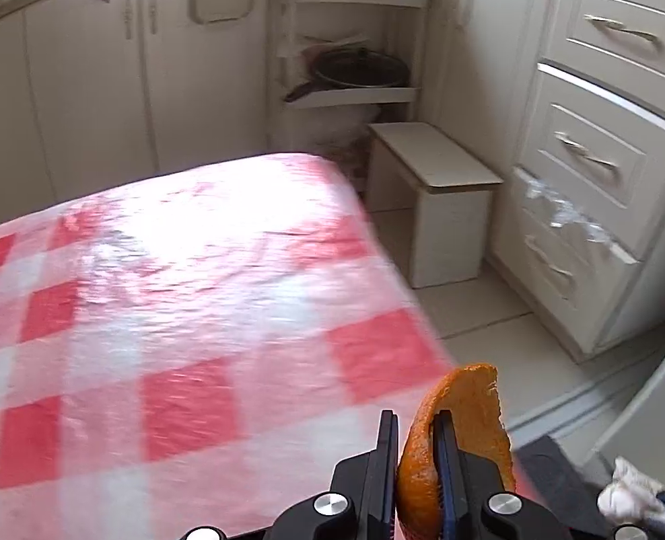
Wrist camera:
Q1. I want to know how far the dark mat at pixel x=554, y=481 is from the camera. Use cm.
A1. Its depth is about 53.3 centimetres.

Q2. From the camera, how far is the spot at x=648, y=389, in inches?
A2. 15.1 inches or so.

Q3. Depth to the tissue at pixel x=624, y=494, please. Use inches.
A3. 4.2 inches.

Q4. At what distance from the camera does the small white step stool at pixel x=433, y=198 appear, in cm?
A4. It's about 78.6 centimetres away.

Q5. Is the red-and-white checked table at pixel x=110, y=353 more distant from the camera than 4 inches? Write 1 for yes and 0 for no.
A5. 1

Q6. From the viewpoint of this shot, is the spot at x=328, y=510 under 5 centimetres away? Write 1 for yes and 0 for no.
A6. 0

